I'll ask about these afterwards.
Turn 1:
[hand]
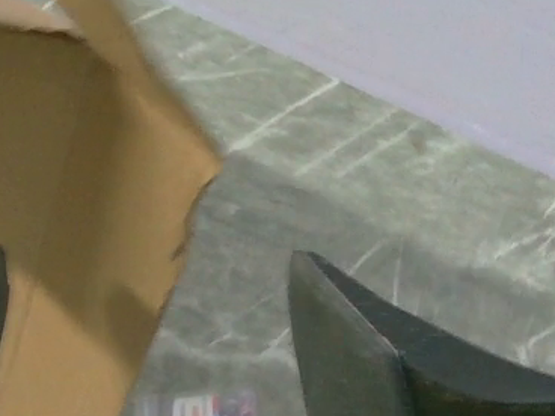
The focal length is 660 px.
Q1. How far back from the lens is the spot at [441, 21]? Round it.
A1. 41cm

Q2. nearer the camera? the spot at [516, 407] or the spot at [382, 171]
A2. The spot at [516, 407]

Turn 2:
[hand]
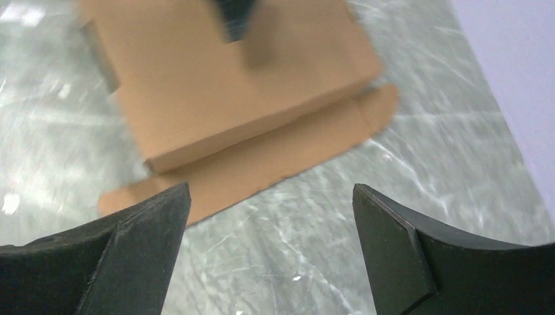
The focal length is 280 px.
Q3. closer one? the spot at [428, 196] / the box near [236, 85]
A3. The box near [236, 85]

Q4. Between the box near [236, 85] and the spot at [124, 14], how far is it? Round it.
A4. 11cm

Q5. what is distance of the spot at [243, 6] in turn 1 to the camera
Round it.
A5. 49cm

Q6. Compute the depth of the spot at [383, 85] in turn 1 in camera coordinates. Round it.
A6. 47cm

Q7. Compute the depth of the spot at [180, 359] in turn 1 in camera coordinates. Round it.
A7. 35cm

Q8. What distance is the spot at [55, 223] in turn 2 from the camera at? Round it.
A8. 24cm

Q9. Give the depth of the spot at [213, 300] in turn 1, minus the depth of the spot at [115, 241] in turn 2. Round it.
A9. 29cm

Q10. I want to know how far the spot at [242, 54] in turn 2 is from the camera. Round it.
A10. 26cm

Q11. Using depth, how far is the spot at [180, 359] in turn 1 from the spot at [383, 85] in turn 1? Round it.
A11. 24cm

